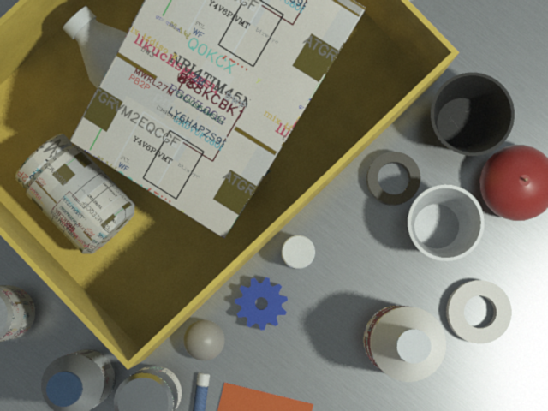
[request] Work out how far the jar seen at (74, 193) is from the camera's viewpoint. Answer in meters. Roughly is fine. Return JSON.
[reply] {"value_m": 1.4}
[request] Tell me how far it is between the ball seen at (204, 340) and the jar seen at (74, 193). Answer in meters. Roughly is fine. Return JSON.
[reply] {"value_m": 0.2}
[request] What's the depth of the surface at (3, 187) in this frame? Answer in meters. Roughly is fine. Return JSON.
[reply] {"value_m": 1.4}
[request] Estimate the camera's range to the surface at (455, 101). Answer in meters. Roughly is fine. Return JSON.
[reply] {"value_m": 1.4}
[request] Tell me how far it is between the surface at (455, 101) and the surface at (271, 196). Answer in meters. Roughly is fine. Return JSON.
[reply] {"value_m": 0.2}
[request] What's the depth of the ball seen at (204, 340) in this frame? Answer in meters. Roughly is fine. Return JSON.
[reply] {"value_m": 1.4}
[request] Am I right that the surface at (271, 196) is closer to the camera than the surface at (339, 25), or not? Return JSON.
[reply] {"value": false}
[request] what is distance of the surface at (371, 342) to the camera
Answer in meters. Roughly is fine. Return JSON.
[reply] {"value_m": 1.3}
